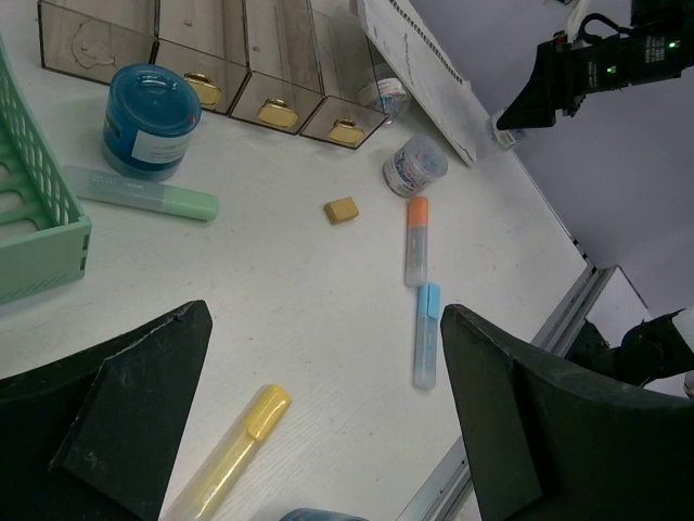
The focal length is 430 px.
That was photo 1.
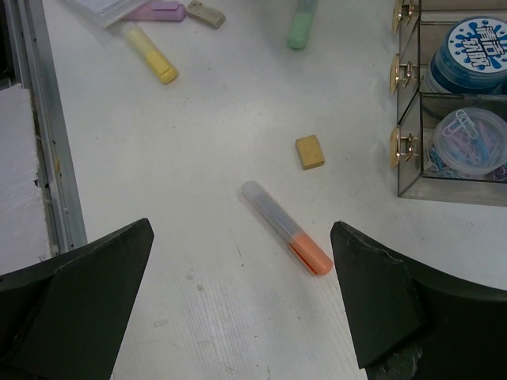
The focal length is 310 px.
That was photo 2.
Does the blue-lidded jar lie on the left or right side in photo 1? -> left
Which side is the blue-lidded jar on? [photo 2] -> right
